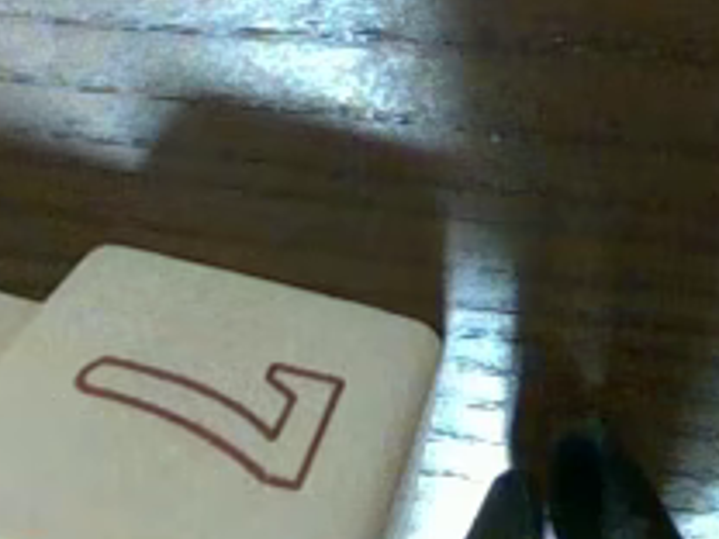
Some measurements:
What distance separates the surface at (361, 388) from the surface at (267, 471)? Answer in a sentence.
The actual distance between the surface at (361, 388) and the surface at (267, 471) is close to 0.010 m.
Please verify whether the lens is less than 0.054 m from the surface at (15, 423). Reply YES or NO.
NO
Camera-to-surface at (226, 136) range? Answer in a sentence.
The surface at (226, 136) appears at a camera distance of 0.086 m.
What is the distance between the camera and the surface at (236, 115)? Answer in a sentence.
In camera coordinates, the surface at (236, 115) has a depth of 0.085 m.
